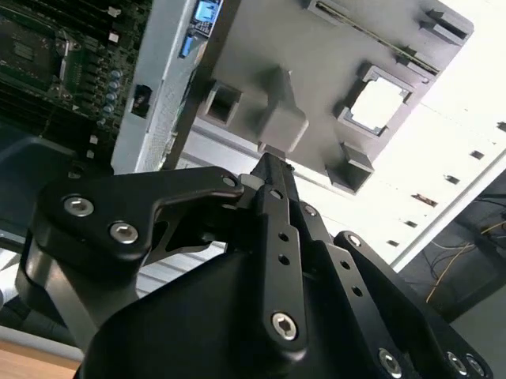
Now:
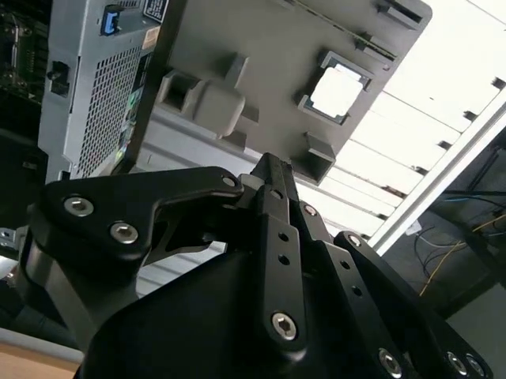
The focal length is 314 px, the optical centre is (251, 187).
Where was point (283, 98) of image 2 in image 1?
[323, 110]
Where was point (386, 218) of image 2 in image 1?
[415, 225]
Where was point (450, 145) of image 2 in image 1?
[482, 155]
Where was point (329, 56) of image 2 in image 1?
[371, 70]
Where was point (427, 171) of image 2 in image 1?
[458, 180]
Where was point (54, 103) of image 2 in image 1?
[133, 124]
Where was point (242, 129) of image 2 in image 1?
hidden
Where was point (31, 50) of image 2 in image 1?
[79, 63]
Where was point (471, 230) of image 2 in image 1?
[480, 233]
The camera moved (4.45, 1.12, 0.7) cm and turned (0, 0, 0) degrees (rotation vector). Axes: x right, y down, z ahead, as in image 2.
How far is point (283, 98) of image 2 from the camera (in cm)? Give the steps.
In image 1: (323, 110)
Lens distortion: small
Corrected for the turn = (323, 110) rotated by (0, 0, 0) degrees = (323, 110)
Parallax in x = 323 - 283 = 40 px
Pixels from centre = 323 - 251 = 72 px
Depth = (focal length * move right - pixels from centre * move ahead) / parallax = (314 * 4.45 - 72 * 0.7) / 40 = (1397.3 - 50.4) / 40 = 1346.9 / 40 = 33.7 cm
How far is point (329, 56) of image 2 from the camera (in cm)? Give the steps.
In image 1: (371, 70)
Lens distortion: small
Corrected for the turn = (371, 70) rotated by (0, 0, 0) degrees = (371, 70)
Parallax in x = 371 - 329 = 42 px
Pixels from centre = 371 - 251 = 120 px
Depth = (focal length * move right - pixels from centre * move ahead) / parallax = (314 * 4.45 - 120 * 0.7) / 42 = (1397.3 - 84) / 42 = 1313.3 / 42 = 31.3 cm
